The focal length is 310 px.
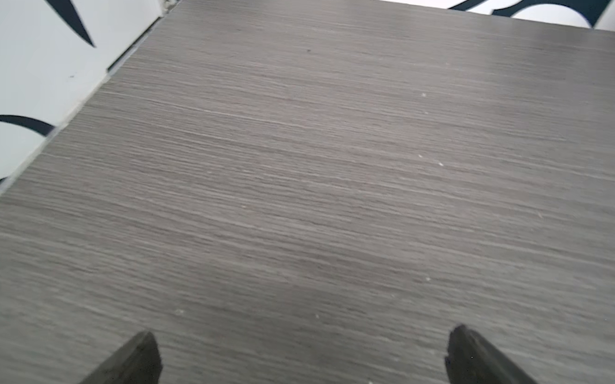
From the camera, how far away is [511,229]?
0.650 ft

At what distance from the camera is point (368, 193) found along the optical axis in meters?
0.208

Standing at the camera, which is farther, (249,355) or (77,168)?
(77,168)

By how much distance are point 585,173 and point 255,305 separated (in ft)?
0.802

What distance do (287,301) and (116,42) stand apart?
372 millimetres

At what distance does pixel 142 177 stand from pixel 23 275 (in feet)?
0.261

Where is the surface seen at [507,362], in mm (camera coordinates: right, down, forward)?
(50, 40, 82)

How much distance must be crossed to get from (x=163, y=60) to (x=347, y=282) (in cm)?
25.6

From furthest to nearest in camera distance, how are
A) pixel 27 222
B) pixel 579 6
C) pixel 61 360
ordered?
1. pixel 579 6
2. pixel 27 222
3. pixel 61 360

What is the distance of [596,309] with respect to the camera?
173 mm

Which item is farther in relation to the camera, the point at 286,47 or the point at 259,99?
the point at 286,47

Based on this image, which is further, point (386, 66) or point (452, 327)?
point (386, 66)

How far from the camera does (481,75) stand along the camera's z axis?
0.293m

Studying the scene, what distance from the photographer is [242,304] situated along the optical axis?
164 millimetres

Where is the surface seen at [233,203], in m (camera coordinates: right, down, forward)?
(-0.047, 0.006, 0.199)

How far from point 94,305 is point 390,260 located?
161mm

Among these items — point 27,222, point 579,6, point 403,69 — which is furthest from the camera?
point 579,6

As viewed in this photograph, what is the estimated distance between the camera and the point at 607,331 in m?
0.167

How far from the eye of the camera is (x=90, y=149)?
0.730 ft

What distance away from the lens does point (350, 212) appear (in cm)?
19.9

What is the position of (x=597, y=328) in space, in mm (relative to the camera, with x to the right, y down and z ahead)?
(149, 66, 168)

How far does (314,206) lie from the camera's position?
20.0 cm
